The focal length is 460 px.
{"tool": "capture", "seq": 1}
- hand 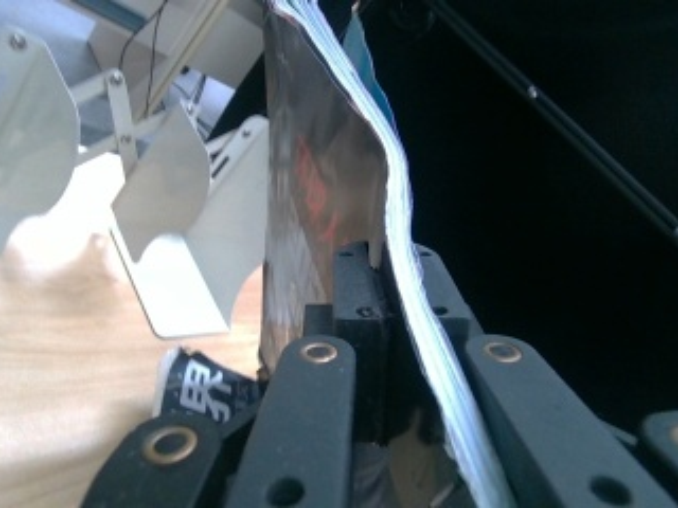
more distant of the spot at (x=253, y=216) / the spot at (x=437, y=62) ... the spot at (x=437, y=62)
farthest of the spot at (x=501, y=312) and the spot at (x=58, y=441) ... the spot at (x=501, y=312)
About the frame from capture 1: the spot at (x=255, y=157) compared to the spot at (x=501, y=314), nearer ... the spot at (x=255, y=157)
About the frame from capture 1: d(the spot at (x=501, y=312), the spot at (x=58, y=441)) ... 3.9 ft
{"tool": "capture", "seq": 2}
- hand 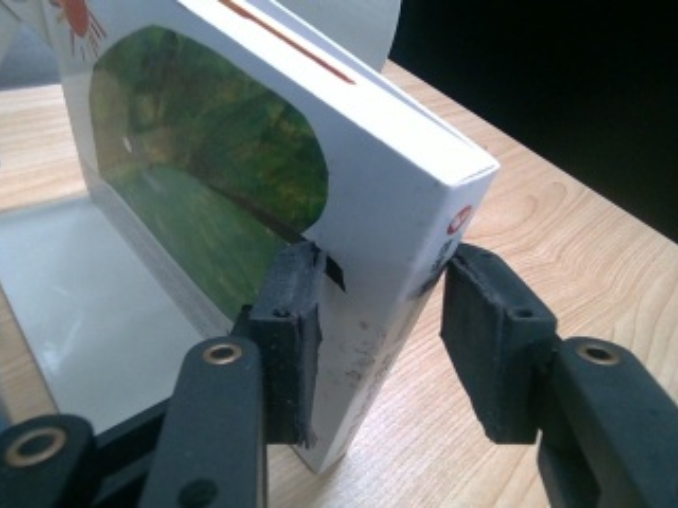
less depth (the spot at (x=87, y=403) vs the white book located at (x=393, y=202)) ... the white book located at (x=393, y=202)
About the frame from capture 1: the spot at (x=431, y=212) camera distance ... 4.7 ft
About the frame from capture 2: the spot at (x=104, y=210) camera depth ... 0.7 ft
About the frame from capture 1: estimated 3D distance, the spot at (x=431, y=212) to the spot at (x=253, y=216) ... 3.5 ft
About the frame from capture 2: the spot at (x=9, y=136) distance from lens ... 0.8 ft
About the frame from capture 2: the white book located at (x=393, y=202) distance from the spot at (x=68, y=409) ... 0.5 ft
